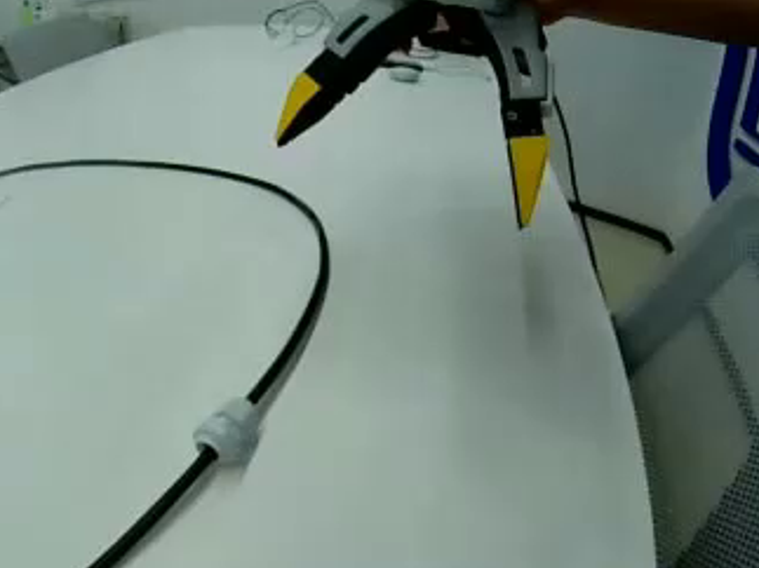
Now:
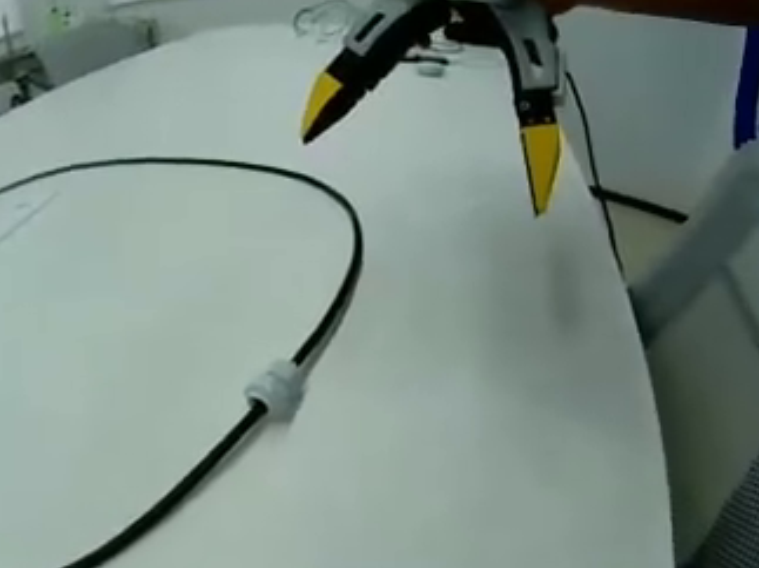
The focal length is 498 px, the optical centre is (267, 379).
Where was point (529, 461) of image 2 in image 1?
[506, 484]
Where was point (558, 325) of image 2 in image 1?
[533, 338]
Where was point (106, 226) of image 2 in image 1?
[65, 227]
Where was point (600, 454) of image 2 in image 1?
[579, 475]
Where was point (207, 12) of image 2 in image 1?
[179, 11]
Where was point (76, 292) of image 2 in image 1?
[30, 297]
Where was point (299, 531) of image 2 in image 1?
[263, 561]
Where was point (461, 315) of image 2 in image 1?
[433, 328]
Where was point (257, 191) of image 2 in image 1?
[221, 193]
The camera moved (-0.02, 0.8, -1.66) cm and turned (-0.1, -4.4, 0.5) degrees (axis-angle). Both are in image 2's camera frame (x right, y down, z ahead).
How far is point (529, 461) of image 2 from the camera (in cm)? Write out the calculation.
In image 1: (506, 484)
Lens distortion: too large to triangulate
Depth by eye ~ 22.9 cm
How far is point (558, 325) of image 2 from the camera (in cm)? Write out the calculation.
In image 1: (533, 338)
Lens distortion: too large to triangulate
Depth by eye ~ 29.7 cm
